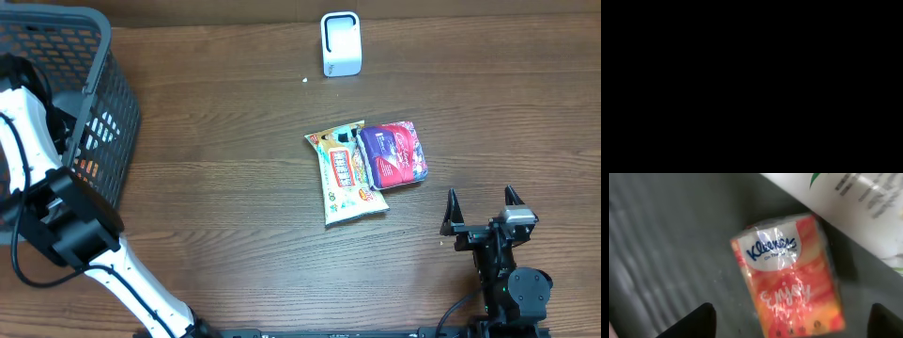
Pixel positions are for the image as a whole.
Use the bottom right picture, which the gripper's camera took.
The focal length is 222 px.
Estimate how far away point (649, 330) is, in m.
0.196
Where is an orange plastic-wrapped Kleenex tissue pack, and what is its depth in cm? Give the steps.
Location: (789, 278)
Opposite edges: (748, 288), (830, 269)
Size in pixels = √((830 − 748)² + (288 − 269)²) = 84 px
Physical size ≈ 5.1 cm
Distance from the camera = focal length × physical size ÷ size in pixels = 222 × 5.1 ÷ 84 = 13.5 cm
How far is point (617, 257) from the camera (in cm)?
18.2
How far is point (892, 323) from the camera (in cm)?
7.4
